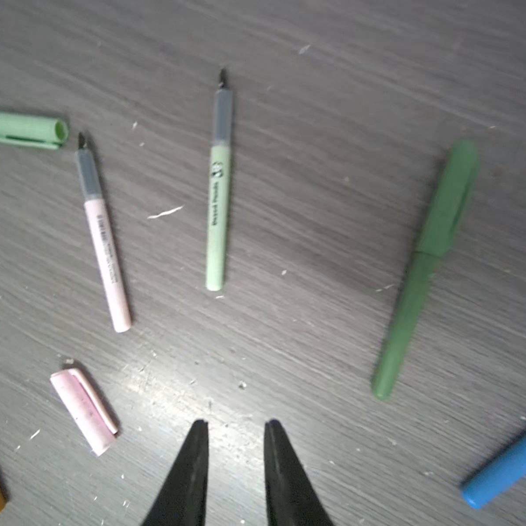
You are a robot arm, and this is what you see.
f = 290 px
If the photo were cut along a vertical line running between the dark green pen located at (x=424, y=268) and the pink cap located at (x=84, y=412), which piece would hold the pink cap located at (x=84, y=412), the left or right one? left
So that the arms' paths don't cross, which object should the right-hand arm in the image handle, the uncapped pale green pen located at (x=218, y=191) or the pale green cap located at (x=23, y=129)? the uncapped pale green pen
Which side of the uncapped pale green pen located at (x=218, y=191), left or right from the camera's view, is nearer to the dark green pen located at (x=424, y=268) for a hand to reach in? right
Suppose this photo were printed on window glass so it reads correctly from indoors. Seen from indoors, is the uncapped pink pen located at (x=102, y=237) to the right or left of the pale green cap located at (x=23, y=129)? right
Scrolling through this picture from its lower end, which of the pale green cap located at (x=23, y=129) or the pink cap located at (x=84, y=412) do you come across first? the pink cap
